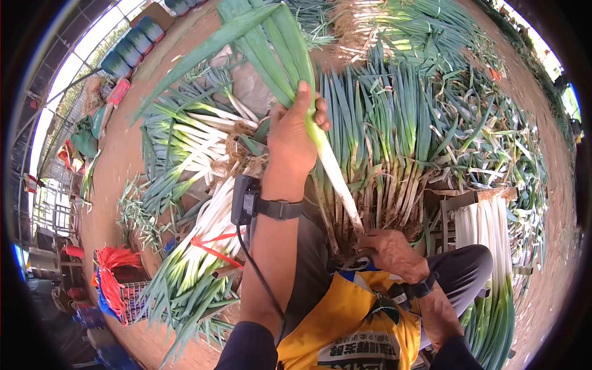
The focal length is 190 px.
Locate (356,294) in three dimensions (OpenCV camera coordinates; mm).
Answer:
(125, 238, 356)

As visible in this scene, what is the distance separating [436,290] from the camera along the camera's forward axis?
0.250 meters

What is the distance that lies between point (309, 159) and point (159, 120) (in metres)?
1.073

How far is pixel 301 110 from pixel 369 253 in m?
0.320

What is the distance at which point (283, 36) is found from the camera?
199mm

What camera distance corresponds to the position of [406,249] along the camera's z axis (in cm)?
30.9

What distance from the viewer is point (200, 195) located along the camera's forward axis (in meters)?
0.895

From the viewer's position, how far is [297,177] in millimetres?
244

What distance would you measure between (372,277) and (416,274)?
0.740 ft

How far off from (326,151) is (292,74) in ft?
0.409

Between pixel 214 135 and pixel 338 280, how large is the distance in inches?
28.93

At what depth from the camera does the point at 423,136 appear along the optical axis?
2.194ft

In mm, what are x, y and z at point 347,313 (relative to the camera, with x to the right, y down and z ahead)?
(103, 269, 326)

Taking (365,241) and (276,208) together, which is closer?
(276,208)

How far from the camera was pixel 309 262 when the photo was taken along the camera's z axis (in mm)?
317

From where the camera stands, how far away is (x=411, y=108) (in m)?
0.694

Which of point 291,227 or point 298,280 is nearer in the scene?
point 291,227

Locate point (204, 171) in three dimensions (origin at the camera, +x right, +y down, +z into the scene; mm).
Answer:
(-460, -69, 839)

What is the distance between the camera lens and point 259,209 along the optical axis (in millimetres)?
246

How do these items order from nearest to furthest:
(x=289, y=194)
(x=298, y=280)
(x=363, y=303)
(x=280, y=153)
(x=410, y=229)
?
(x=280, y=153), (x=289, y=194), (x=298, y=280), (x=363, y=303), (x=410, y=229)

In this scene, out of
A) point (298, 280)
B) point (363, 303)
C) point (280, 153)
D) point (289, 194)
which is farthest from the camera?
point (363, 303)

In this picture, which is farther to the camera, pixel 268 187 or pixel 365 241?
pixel 365 241

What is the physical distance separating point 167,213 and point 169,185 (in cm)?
18.1
